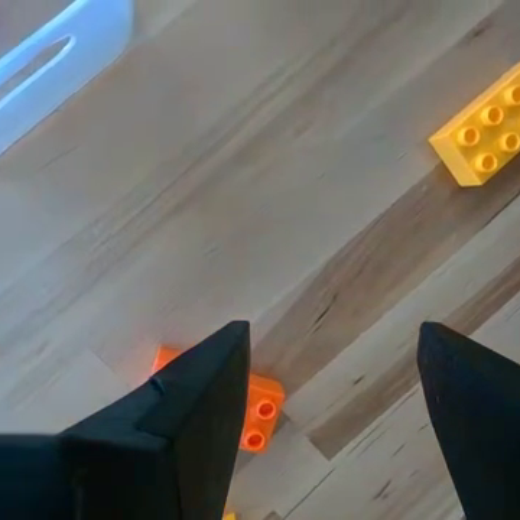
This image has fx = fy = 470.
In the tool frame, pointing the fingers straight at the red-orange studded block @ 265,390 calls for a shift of 1 inch left and 3 inches down.
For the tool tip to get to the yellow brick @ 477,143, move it 3 inches right, 1 inch up and 5 inches forward.
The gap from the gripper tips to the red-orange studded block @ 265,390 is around 5 inches.
